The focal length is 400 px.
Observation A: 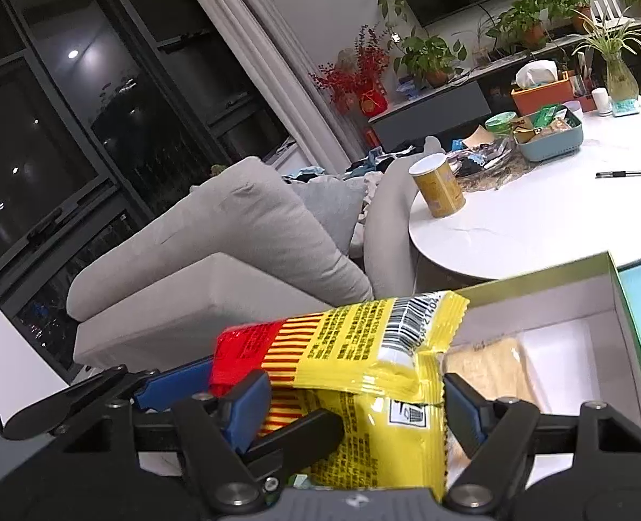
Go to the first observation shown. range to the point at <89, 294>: 69 centimeters
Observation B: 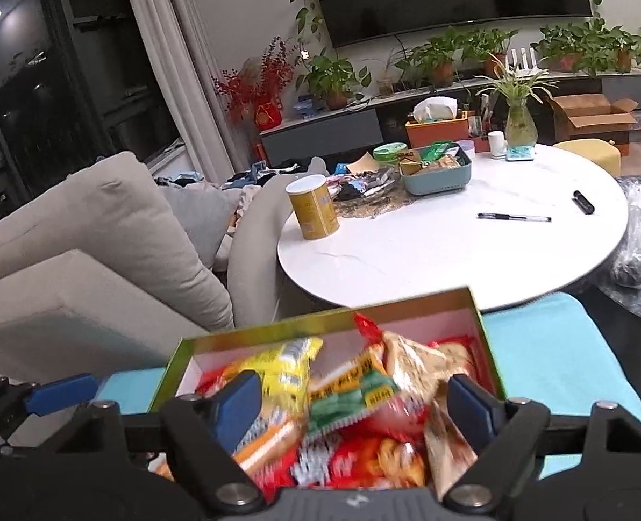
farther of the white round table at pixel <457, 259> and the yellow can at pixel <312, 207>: the yellow can
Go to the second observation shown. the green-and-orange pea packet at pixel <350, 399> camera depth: 23 centimeters
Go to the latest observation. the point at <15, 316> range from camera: 39 centimeters
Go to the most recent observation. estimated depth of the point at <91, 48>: 155 centimeters
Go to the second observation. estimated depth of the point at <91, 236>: 45 centimeters
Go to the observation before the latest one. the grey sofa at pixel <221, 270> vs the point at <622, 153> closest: the grey sofa at pixel <221, 270>
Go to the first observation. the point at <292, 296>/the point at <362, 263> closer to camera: the point at <292, 296>
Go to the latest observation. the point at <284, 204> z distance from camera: 95 centimeters
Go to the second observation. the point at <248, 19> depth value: 202 centimeters
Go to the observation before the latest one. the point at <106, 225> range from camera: 129 centimeters
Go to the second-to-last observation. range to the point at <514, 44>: 176 centimeters
